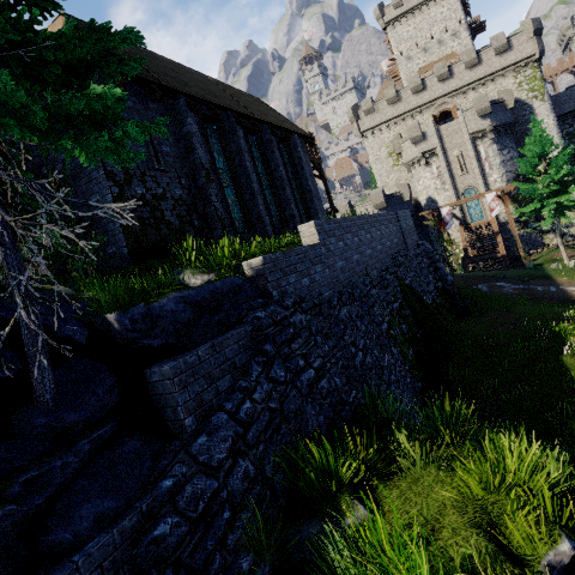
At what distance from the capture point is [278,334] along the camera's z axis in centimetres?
727

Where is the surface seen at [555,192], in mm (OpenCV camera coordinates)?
(20166, -7251, 28527)

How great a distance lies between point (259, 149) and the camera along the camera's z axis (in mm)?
17994

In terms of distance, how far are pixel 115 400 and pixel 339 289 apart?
679 centimetres

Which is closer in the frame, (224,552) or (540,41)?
(224,552)

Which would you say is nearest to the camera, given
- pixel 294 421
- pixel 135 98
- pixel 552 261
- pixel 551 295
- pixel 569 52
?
pixel 294 421

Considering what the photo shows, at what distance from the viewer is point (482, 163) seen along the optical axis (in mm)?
40326

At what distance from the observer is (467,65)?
41180mm

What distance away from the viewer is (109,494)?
439 cm

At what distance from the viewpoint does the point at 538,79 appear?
3920 cm

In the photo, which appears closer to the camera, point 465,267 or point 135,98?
point 135,98

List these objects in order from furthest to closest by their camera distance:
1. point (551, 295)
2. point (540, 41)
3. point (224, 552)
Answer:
1. point (540, 41)
2. point (551, 295)
3. point (224, 552)

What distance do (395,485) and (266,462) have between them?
1814mm

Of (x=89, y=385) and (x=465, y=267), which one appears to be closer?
(x=89, y=385)

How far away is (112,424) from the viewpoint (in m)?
4.94

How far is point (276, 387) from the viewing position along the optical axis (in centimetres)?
651

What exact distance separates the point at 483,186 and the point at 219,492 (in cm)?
4344

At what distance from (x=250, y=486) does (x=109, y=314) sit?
306 cm

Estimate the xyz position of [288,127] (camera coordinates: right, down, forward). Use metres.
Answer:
(0.02, -8.90, 20.72)

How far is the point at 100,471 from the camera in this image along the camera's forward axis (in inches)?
179

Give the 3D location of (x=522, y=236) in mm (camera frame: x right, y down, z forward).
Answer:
(24799, -5477, 40195)

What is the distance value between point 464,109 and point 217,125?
38.5m

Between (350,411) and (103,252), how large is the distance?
26.4 ft
